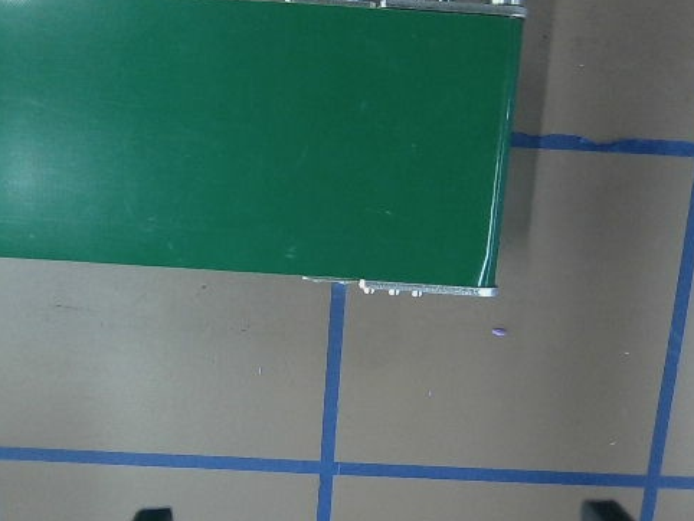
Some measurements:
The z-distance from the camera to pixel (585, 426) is 48.3 centimetres.
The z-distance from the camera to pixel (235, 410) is 47.0 centimetres.
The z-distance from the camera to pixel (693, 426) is 48.7 centimetres.
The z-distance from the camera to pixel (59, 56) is 35.9 centimetres.
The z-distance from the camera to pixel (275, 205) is 37.6 centimetres.
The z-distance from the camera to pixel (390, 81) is 36.9 centimetres.
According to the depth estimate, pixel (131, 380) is 46.3 centimetres from the camera.
